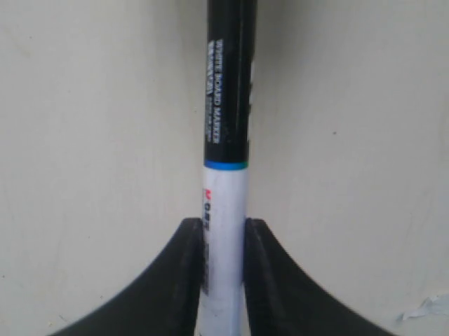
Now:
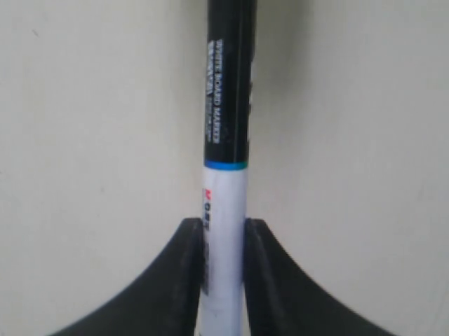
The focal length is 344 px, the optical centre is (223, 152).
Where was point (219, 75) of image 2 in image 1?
moved
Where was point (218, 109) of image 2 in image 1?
moved
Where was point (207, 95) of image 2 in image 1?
moved
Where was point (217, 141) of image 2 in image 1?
moved
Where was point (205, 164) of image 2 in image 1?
moved
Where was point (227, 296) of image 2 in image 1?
moved
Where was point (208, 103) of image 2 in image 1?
moved
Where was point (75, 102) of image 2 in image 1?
out of view
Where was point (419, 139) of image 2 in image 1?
out of view
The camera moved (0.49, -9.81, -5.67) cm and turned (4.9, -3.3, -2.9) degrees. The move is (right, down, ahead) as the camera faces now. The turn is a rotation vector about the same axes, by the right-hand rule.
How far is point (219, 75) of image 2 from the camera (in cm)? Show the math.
In image 1: it moved, so can't triangulate
Depth by eye ≈ 10.1 cm
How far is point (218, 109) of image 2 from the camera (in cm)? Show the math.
In image 1: it moved, so can't triangulate
Depth by eye ≈ 10.3 cm
